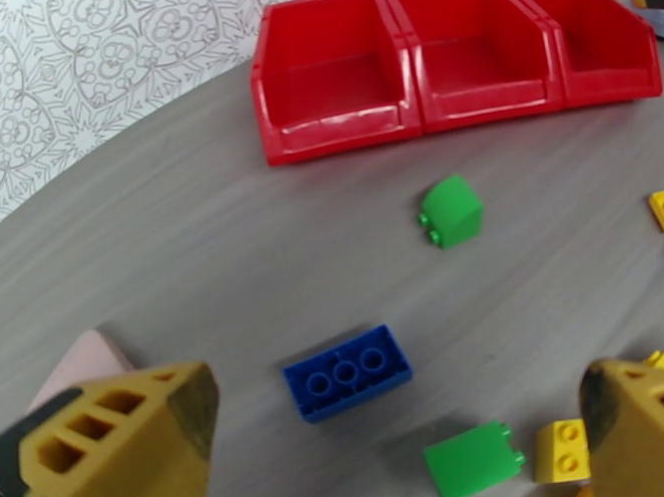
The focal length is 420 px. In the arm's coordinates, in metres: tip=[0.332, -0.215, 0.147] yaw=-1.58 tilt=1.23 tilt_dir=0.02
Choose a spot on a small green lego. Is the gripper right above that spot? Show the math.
Small green lego: pixel (476, 459)
Spot straight below the gripper: (413, 455)
Offset right in the picture ≈ 0.030 m
Offset up in the picture ≈ -0.008 m
Picture right, in the arm's axes = (cos(yaw), sin(yaw)) = (cos(-1.58), sin(-1.58)) = (-0.009, -1.000)
Picture up, in the arm's axes = (-sin(yaw), cos(yaw)) = (1.000, -0.009)
Move = offset right × picture right + offset up × picture up = 0.030 × (-0.009, -1.000) + (-0.008) × (1.000, -0.009) = (-0.008, -0.030) m
Goal = tip + move = (0.332, -0.215) + (-0.008, -0.030) = (0.324, -0.245) m
Distance to move = √((-0.008)² + (-0.030)²) = 0.031 m
Lined up (within 0.02 m)? 0.031 ≥ 0.02, so no
